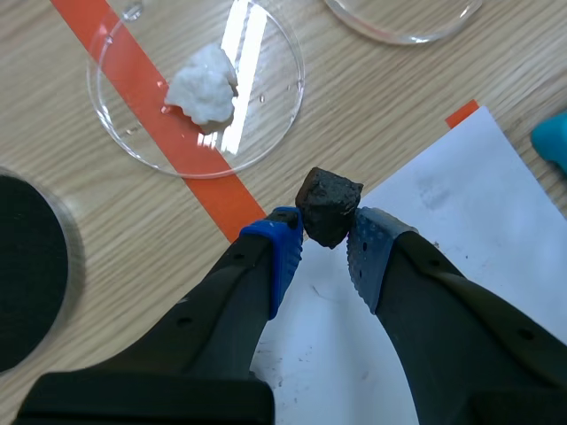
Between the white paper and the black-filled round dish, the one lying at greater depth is the white paper.
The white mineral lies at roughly 14 centimetres from the camera.
